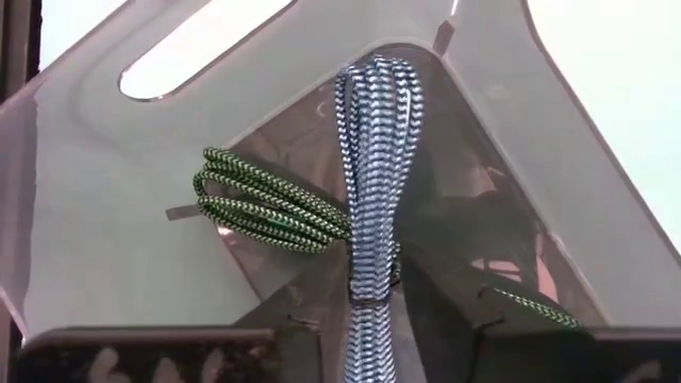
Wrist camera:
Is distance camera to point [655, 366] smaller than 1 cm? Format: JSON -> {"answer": false}
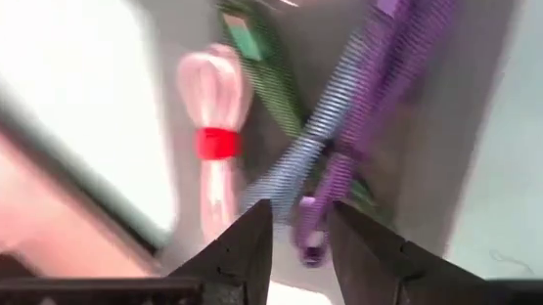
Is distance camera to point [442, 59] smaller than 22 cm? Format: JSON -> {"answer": true}
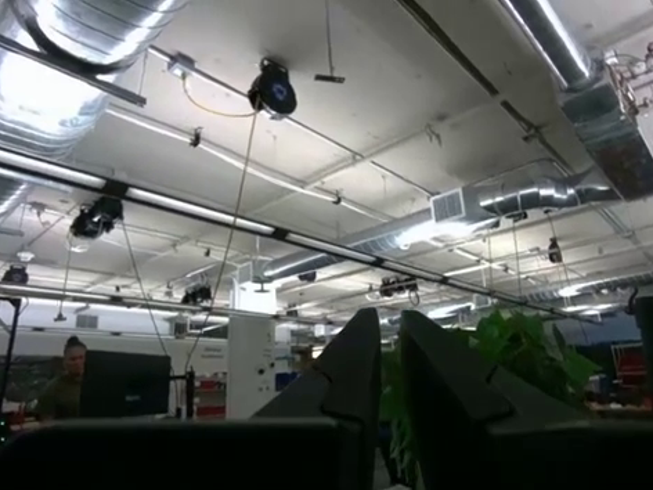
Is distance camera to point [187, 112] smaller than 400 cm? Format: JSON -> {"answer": true}
